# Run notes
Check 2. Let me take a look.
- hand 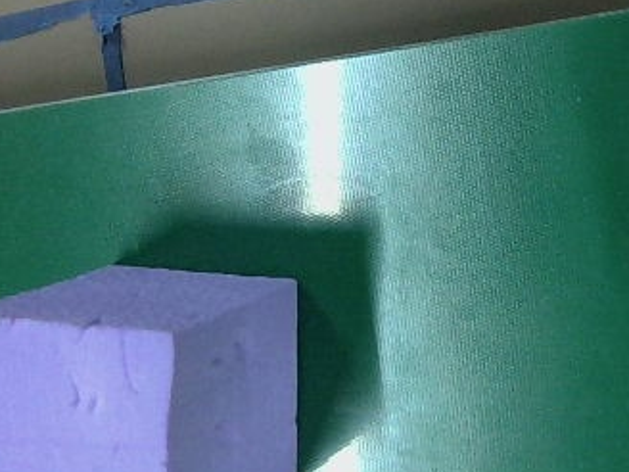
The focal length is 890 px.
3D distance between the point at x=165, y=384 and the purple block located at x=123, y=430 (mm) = 17
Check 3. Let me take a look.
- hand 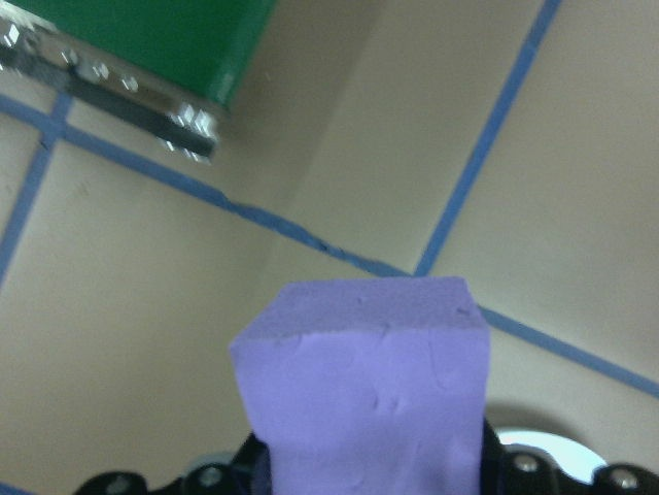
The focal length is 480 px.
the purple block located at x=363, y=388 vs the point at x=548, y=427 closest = purple block located at x=363, y=388
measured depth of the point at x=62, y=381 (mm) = 307
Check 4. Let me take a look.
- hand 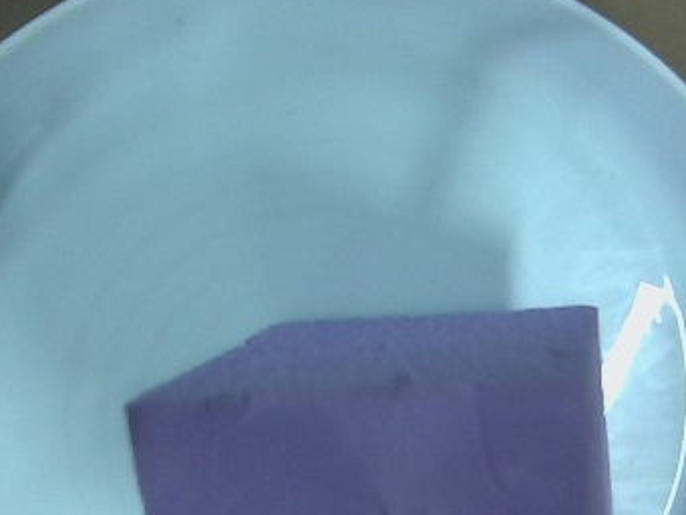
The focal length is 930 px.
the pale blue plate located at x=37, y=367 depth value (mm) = 189
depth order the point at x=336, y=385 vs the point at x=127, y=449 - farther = point at x=127, y=449
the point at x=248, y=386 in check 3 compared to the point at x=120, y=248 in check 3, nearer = point at x=248, y=386 in check 3
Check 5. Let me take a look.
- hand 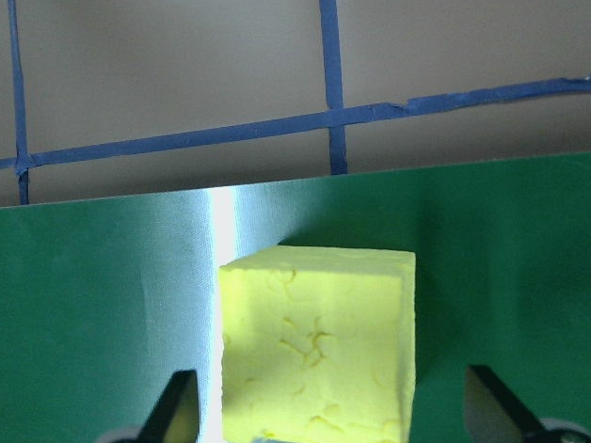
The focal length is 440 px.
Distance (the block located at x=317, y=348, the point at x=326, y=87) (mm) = 169
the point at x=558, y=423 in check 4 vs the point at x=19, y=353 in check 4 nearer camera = point at x=558, y=423 in check 4
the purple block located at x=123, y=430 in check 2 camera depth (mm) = 215
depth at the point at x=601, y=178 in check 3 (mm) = 315
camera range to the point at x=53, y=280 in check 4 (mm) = 186
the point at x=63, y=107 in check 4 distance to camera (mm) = 177
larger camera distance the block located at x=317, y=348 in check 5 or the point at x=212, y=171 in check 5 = point at x=212, y=171 in check 5
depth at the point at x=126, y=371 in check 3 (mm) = 312
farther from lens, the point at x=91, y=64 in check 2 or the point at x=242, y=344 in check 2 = point at x=91, y=64 in check 2
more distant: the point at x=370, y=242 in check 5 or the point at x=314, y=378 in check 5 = point at x=370, y=242 in check 5
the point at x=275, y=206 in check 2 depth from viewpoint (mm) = 247
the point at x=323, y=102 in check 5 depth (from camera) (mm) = 260
